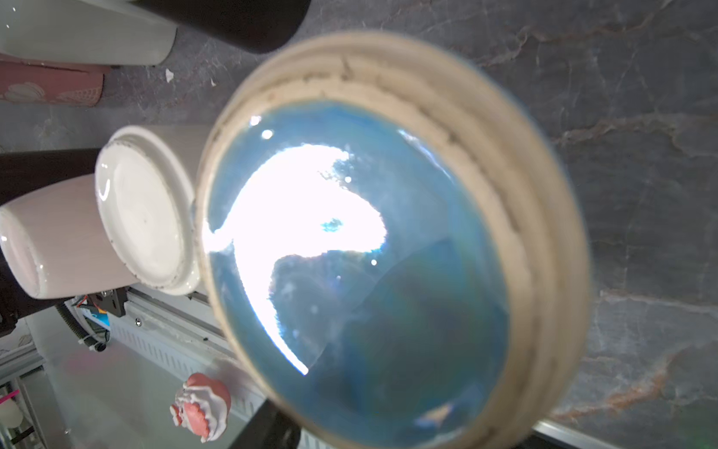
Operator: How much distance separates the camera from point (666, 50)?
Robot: 0.100 metres
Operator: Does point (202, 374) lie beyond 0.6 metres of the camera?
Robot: no
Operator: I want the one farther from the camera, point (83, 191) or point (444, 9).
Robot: point (83, 191)
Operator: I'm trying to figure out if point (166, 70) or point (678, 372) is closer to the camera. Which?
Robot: point (678, 372)
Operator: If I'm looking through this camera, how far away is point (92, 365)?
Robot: 0.486 metres
